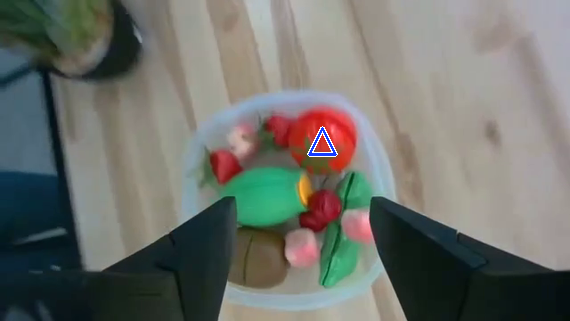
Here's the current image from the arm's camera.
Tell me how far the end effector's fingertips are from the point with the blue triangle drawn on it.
0.112 meters
